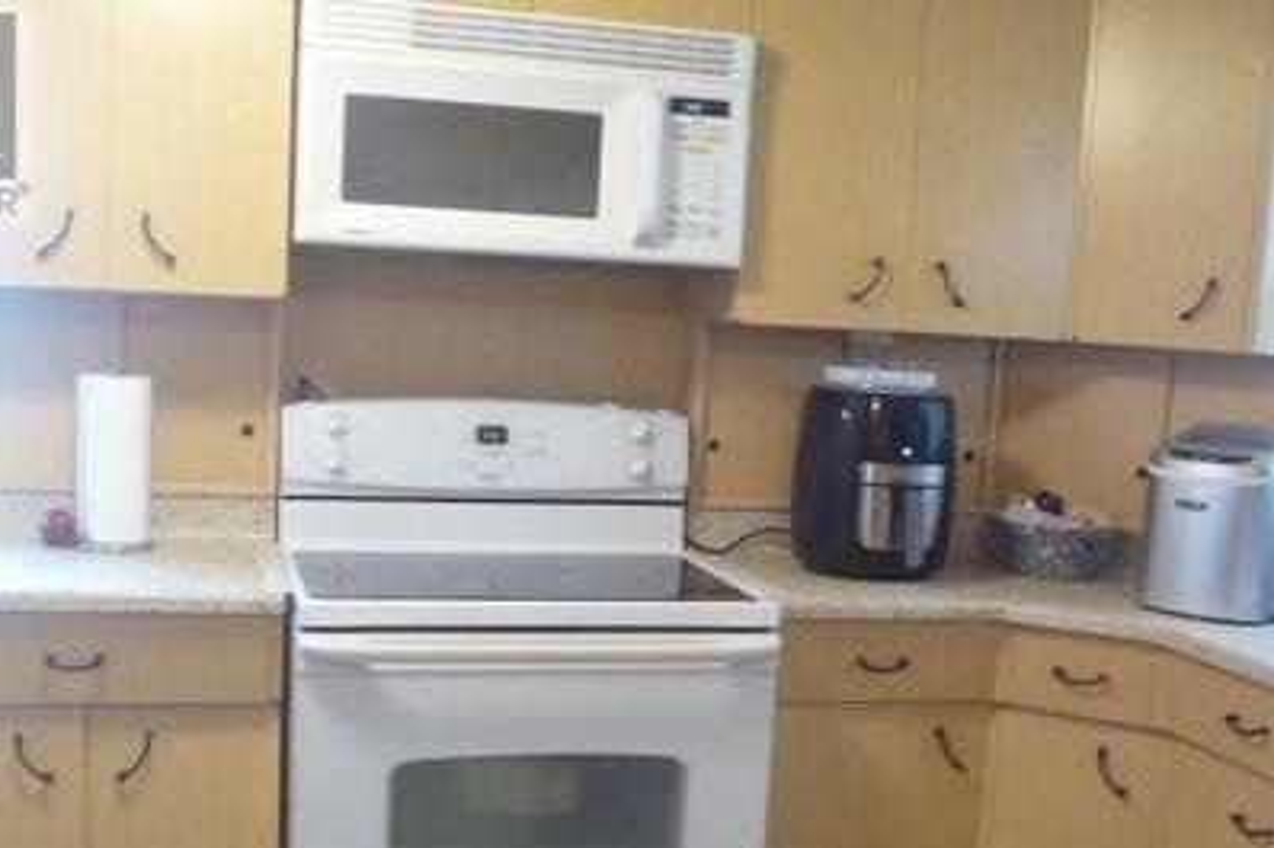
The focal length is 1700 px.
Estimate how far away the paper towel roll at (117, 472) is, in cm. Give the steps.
Edge pixels: (113, 374), (112, 551)
Real size ≈ 30.3 cm
Size in the image = √((113 − 112)² + (551 − 374)²) = 177 px
Distance = focal length × real size / size in the image = 1700 × 30.3 / 177 = 291.0 cm
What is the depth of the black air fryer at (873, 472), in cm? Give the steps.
Edge pixels: (873, 367), (873, 580)
Real size ≈ 38.8 cm
Size in the image = 580 − 367 = 213 px
Distance = focal length × real size / size in the image = 1700 × 38.8 / 213 = 309.7 cm
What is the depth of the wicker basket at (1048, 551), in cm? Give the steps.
Edge pixels: (987, 536), (1123, 552)
Real size ≈ 26.1 cm
Size in the image = √((1123 − 987)² + (552 − 536)²) = 137 px
Distance = focal length × real size / size in the image = 1700 × 26.1 / 137 = 323.9 cm
